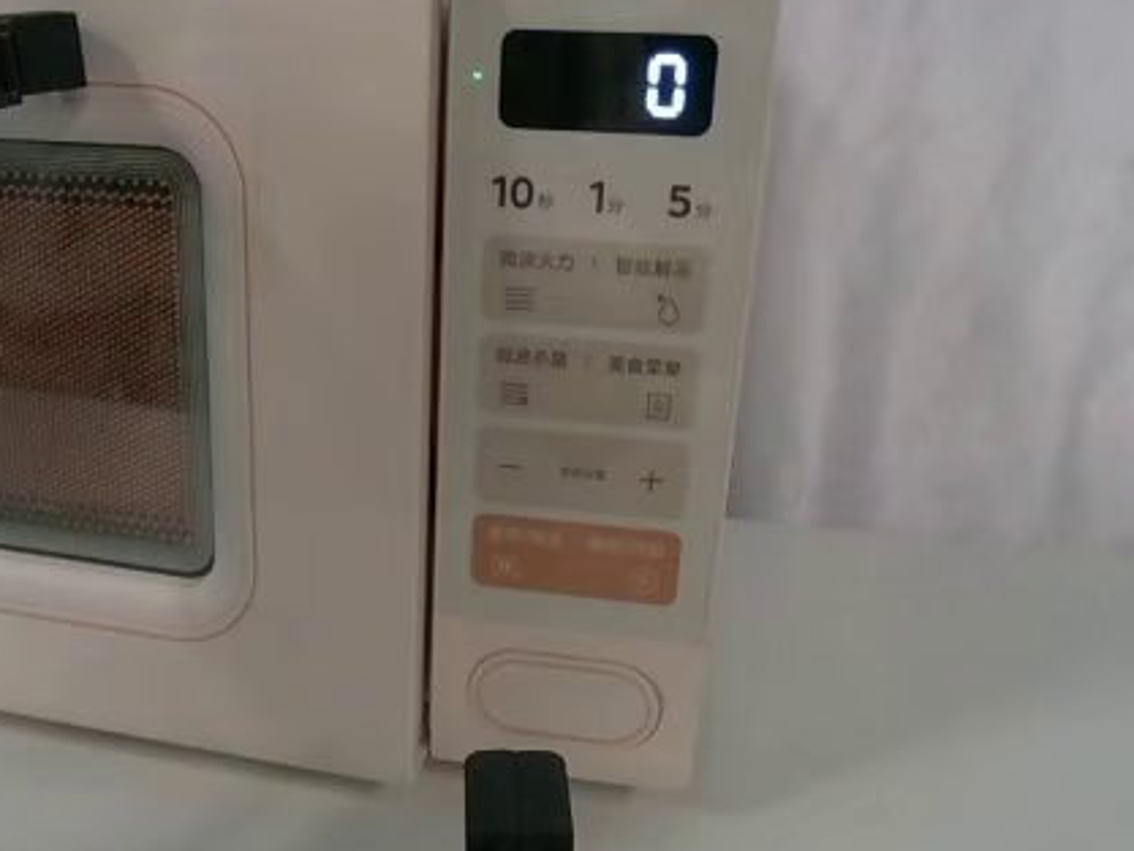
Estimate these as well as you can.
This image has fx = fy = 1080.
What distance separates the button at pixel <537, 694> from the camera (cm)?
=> Looks like 32.1 cm.
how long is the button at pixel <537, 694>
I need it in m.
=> Estimated 0.056 m.
